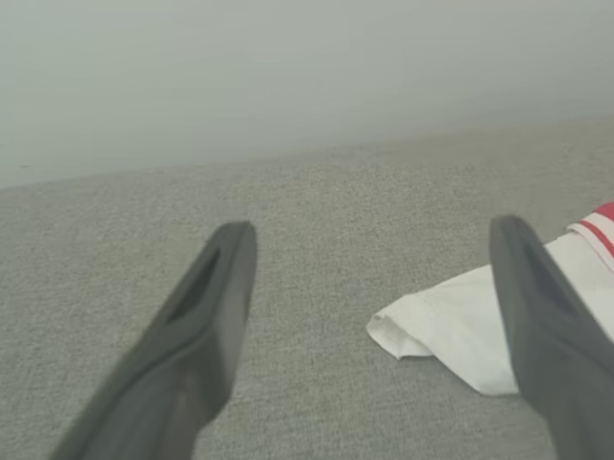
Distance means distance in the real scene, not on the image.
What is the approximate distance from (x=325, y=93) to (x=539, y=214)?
1.026 ft

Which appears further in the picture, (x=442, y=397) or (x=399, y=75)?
(x=399, y=75)

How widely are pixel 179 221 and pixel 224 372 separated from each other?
271 millimetres

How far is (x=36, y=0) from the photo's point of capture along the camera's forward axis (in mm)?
515

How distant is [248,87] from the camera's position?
0.566m

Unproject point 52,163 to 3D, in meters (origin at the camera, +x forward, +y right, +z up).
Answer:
(0.613, -0.244, 0.066)

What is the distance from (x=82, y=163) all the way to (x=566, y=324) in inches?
23.60

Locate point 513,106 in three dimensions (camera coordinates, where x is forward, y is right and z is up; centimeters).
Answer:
(58.2, 21.1, 12.7)

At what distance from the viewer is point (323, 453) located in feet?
0.721

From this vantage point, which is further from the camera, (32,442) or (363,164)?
(363,164)

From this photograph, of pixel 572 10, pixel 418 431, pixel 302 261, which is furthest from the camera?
pixel 572 10

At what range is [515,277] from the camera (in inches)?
3.35

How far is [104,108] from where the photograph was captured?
57.8cm

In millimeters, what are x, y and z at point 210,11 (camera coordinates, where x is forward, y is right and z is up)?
(522, -83, 191)

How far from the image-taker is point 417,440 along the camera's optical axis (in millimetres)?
216

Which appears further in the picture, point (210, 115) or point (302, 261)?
point (210, 115)

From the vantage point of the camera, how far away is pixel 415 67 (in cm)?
55.5

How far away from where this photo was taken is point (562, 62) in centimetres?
55.3

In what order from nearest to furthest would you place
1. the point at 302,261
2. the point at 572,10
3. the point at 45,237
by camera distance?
the point at 302,261 → the point at 45,237 → the point at 572,10

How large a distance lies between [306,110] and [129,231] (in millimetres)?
276

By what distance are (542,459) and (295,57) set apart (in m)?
0.432

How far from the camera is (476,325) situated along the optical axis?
232mm

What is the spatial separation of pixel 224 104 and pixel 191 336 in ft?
1.694
